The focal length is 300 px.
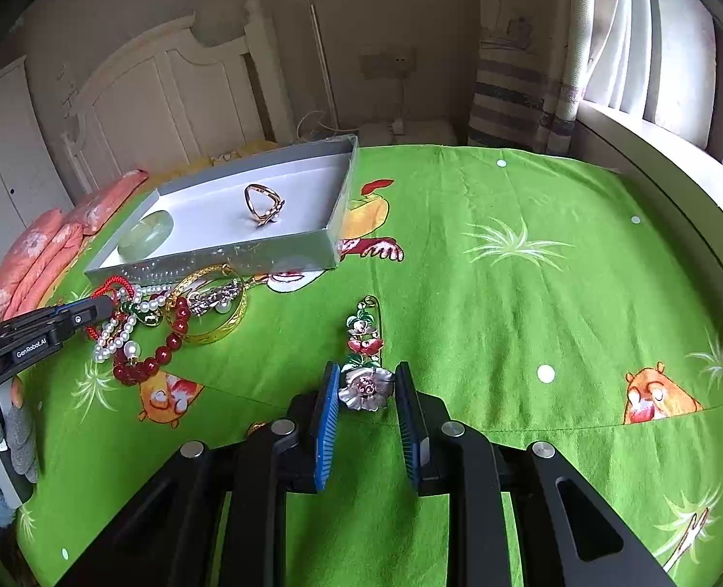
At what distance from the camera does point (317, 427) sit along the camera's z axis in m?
0.077

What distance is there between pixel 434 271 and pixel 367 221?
0.245ft

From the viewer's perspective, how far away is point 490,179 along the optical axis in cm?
24.6

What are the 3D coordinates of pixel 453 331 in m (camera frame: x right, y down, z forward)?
(0.047, 0.019, 0.146)

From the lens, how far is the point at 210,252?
188 millimetres

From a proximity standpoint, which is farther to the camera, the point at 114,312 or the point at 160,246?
the point at 160,246

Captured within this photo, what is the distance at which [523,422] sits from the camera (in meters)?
0.108

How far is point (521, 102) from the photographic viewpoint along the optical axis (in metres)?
0.479

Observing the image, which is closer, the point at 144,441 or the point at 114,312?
the point at 144,441

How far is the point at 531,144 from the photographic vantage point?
1.723 feet

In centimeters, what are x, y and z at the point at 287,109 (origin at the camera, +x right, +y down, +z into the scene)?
(-25.6, -63.5, 86.5)

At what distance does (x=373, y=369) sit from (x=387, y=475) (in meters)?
0.046

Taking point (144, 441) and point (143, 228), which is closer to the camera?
point (144, 441)

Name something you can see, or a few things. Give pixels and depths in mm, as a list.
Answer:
- box (248, 258): 187 mm
- flower brooch (364, 352): 138 mm

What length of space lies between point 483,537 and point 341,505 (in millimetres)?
79

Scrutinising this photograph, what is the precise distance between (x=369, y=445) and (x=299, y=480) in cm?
5.9

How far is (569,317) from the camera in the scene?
138 millimetres

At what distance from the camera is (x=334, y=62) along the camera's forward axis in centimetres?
74.5
